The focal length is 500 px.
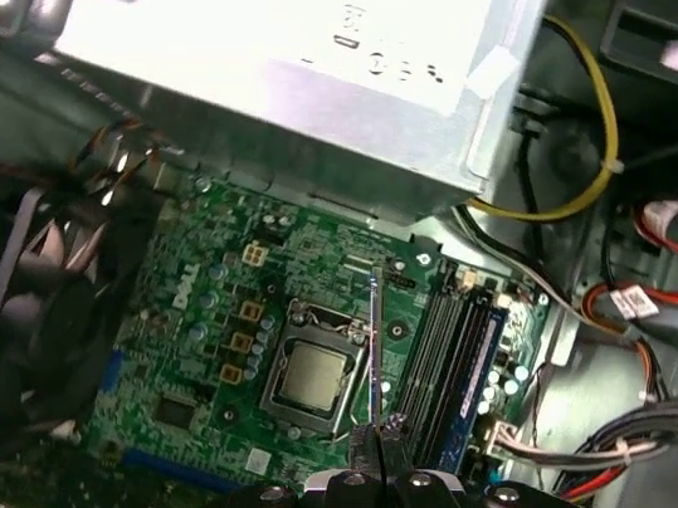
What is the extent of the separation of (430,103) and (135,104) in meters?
0.110

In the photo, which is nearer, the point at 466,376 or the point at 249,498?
the point at 249,498

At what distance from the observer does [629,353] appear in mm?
301

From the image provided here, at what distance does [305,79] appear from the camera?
143 millimetres

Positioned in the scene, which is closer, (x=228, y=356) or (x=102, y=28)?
(x=102, y=28)

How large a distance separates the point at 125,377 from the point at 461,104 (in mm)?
238

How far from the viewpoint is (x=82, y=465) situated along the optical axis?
0.253 meters

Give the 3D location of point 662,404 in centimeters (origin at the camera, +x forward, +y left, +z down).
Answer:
(23.3, -15.4, 7.2)

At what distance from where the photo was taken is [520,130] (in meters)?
0.297

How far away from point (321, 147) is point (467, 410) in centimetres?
17.6

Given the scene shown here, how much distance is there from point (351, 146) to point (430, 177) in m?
0.025

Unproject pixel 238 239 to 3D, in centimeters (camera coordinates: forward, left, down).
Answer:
(28.4, 5.7, -0.8)

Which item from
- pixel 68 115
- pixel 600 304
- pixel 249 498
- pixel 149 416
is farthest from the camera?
pixel 149 416

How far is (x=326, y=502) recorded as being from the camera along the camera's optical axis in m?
0.095

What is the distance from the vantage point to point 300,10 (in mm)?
143

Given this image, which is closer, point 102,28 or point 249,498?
point 249,498

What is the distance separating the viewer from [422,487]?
0.104 meters

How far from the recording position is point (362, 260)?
0.935ft

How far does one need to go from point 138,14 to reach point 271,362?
0.190 metres

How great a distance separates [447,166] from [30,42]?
12.5cm

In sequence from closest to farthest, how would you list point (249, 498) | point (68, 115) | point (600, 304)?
point (249, 498) → point (68, 115) → point (600, 304)

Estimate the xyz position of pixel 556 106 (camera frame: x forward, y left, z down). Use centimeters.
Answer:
(29.6, -13.1, -8.9)

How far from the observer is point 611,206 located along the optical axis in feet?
0.950
